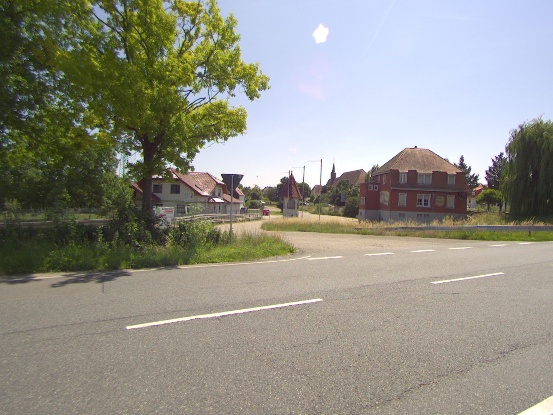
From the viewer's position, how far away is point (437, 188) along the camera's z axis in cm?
5700

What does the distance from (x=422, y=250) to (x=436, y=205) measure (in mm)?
49468

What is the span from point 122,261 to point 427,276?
23.5ft

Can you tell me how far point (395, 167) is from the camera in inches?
2252

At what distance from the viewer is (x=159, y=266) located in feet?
26.8

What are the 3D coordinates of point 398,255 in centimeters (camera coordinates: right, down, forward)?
(397, 149, 1109)

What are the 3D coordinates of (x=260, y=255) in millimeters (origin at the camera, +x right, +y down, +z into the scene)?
(-514, 1466, 10722)

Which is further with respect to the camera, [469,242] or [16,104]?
[469,242]

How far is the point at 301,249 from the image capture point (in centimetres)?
1272

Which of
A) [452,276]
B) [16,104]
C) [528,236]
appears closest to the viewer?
[452,276]

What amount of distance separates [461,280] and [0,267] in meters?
9.80

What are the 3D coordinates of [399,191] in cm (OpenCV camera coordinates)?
(2052, -251, 5691)

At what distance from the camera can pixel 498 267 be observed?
905cm

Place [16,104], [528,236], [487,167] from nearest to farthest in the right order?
[16,104] < [528,236] < [487,167]

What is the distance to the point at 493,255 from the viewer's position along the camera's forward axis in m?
11.6

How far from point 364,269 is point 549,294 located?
3.50m

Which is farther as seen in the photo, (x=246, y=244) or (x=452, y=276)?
(x=246, y=244)

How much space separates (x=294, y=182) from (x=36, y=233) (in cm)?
3728

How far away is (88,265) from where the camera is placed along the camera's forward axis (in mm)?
8088

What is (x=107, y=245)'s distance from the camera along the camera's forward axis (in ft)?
33.1

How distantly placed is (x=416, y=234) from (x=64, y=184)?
31.0 m

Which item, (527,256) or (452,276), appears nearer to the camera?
(452,276)

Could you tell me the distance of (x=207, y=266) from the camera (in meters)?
8.49
